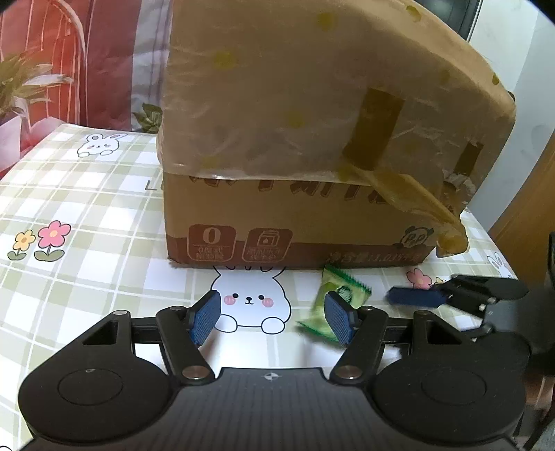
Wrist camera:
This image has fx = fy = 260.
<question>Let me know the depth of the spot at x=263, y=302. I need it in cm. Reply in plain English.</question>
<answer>The spot at x=263, y=302 appears at a camera distance of 20.9 centimeters.</answer>
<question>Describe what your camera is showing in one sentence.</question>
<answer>A black gripper reaches over a table with a checked, cartoon-patterned cover, where a small green object sits in front of a big brown cardboard box, with another black mechanical hand at the right.</answer>
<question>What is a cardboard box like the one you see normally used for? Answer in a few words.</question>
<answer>Packing, shipping or storing things</answer>
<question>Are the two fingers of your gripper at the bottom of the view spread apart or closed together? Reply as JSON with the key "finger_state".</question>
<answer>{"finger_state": "spread apart"}</answer>
